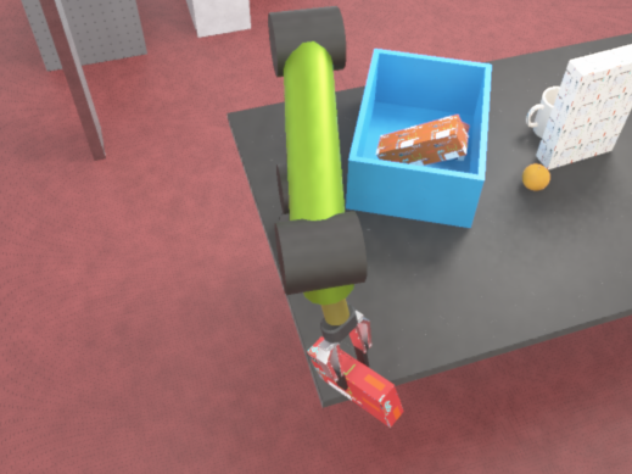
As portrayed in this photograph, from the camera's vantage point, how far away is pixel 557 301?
1.546 metres

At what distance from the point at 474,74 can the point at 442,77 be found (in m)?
0.081

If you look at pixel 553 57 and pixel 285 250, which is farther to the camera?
pixel 553 57

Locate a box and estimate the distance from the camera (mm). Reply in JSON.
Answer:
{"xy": [593, 104], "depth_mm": 1631}

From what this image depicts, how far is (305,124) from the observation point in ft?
3.608

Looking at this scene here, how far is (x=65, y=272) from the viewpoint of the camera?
250.4 cm

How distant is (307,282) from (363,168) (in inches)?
24.18

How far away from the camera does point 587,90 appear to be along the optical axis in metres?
1.582

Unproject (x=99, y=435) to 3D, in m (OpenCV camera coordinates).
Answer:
(-0.641, 0.586, 2.156)

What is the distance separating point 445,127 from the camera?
1626mm

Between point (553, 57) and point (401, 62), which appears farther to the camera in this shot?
point (553, 57)

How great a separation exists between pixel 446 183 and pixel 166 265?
4.197ft

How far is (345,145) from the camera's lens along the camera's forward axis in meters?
1.827

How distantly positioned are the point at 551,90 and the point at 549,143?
0.553ft

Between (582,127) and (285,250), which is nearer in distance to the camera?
(285,250)

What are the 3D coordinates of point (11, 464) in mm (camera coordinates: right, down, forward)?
(-874, 652, 2105)

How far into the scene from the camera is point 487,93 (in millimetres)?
1702

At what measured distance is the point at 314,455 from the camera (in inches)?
83.47
